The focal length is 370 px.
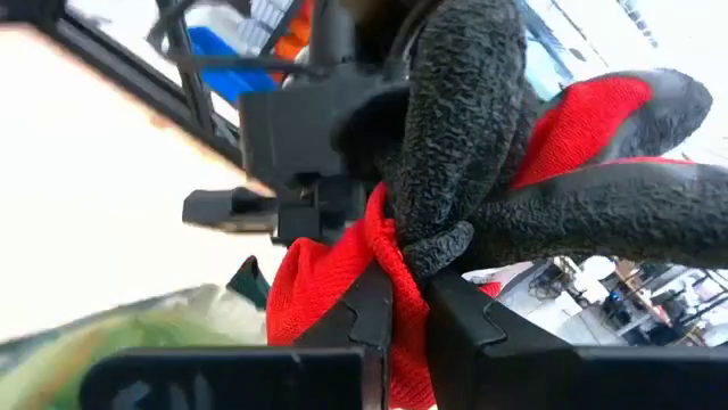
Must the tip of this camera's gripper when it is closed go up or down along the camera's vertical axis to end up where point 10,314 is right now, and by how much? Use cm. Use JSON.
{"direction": "down", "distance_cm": 4.8}

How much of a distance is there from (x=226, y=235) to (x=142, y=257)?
0.10 m

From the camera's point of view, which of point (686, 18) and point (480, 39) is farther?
point (686, 18)

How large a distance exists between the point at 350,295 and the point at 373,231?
0.075 ft

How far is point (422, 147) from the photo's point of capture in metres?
0.09

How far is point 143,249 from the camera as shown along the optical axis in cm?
32.9

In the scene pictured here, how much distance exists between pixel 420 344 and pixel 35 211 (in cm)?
34.1

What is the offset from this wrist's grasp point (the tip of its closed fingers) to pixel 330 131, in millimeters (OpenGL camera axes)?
(-24, 48, -31)

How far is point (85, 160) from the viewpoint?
1.177 feet

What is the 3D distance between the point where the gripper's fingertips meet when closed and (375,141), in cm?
4.6

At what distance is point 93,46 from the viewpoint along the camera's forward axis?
481 mm

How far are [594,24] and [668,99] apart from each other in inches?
127.93

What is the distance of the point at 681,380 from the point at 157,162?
483 mm

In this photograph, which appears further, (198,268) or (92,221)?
(198,268)

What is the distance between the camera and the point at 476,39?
0.271ft

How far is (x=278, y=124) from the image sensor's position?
5.70 inches

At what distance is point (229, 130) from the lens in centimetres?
53.8

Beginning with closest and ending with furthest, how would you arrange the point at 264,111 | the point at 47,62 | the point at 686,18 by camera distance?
the point at 264,111
the point at 47,62
the point at 686,18

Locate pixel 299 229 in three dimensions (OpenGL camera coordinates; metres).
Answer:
(-0.034, -0.011, -0.187)

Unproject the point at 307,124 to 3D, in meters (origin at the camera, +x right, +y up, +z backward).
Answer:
(-0.023, 0.032, -0.143)

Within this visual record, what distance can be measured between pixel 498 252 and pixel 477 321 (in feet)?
0.11

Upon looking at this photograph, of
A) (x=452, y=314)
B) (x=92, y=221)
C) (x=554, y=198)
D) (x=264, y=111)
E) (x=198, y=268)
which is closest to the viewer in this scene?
(x=452, y=314)

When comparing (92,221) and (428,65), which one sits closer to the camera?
(428,65)

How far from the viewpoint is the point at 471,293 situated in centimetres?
7.9

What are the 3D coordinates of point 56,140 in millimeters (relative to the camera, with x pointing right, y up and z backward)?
(-299, 65, -352)

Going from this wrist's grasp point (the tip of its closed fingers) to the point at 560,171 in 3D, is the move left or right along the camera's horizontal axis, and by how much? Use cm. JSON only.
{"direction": "right", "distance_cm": 4.1}

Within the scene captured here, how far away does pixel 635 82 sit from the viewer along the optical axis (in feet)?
0.34
